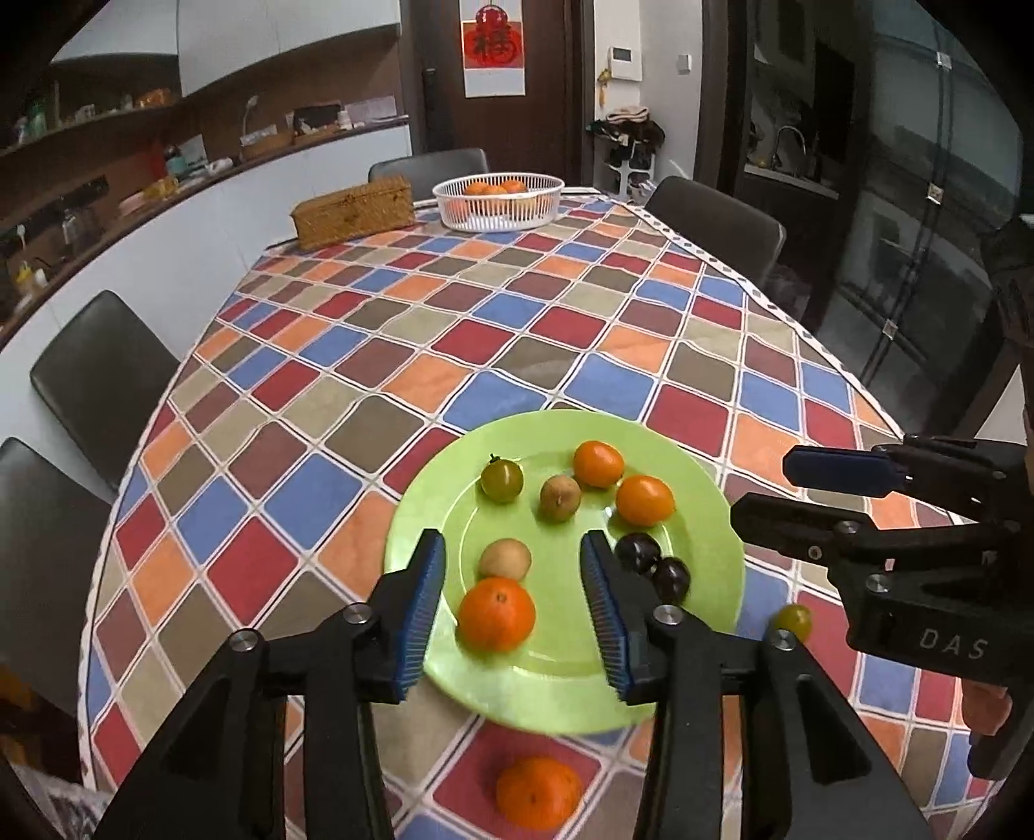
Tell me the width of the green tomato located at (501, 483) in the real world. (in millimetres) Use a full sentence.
The estimated width of the green tomato located at (501, 483) is 27mm.
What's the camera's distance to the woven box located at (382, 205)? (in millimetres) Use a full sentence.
The distance from the camera to the woven box located at (382, 205) is 668mm.
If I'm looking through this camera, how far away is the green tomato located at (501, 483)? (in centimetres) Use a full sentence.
From where the picture was taken, the green tomato located at (501, 483) is about 25.1cm away.
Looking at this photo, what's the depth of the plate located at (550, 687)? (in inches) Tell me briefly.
The depth of the plate located at (550, 687) is 6.8in.
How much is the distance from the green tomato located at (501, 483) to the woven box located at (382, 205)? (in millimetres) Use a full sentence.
In the real scene, the green tomato located at (501, 483) and the woven box located at (382, 205) are separated by 697mm, point to point.
